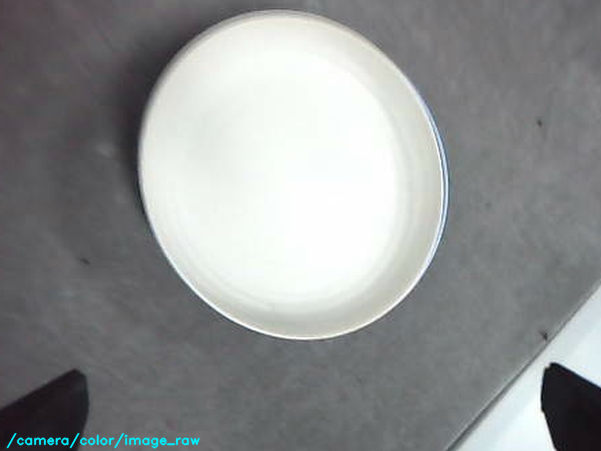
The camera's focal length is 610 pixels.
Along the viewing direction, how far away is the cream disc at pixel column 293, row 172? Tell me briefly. I'd say 16.0 inches.
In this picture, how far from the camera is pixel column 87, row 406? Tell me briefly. It's about 4.8 inches away.
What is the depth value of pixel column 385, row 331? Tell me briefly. The depth is 16.7 inches.
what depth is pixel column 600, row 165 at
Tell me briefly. 19.3 inches from the camera.
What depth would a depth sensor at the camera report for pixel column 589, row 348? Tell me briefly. It's 18.3 inches away.
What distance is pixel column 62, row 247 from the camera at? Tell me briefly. It's about 14.6 inches away.
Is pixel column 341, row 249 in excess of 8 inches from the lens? Yes
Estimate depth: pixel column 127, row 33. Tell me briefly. About 15.6 inches from the camera.
